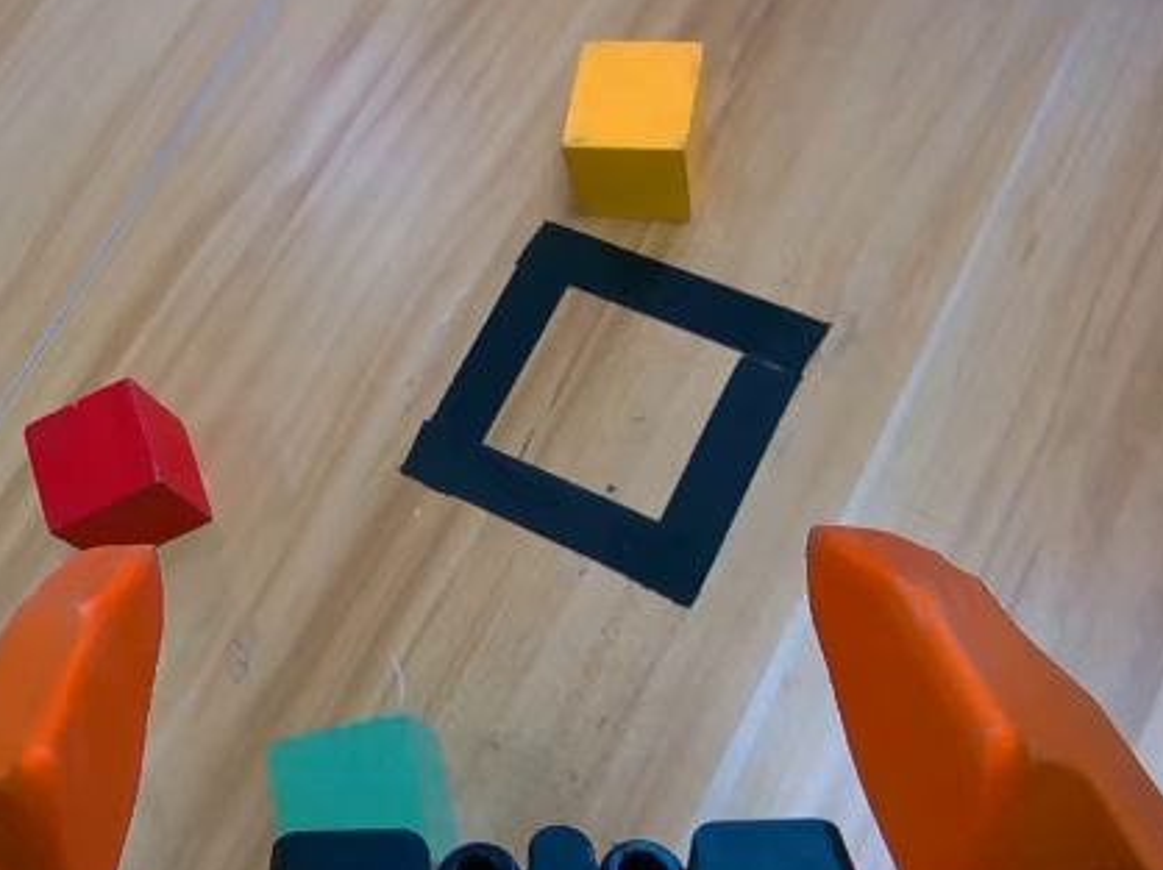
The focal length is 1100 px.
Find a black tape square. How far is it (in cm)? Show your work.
Position in the image: (546, 529)
Edge pixels: (478, 336), (755, 466)
Apparent span = √((755 − 478)² + (466 − 336)²) = 306 px
True span ≈ 10.0 cm
Distance from the camera = focal length × true span ÷ apparent span = 1100 × 10.0 ÷ 306 = 35.9 cm
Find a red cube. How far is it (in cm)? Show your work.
Position in the image: (118, 460)
Edge pixels: (40, 495), (190, 445)
Apparent span = √((190 − 40)² + (495 − 445)²) = 158 px
True span ≈ 5.2 cm
Distance from the camera = focal length × true span ÷ apparent span = 1100 × 5.2 ÷ 158 = 36.2 cm
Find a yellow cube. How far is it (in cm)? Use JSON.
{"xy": [635, 123], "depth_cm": 33.5}
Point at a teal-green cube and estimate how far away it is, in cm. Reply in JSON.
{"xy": [357, 779], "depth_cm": 29.0}
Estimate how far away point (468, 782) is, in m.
0.323
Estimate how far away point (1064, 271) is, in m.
0.329
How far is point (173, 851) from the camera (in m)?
0.338
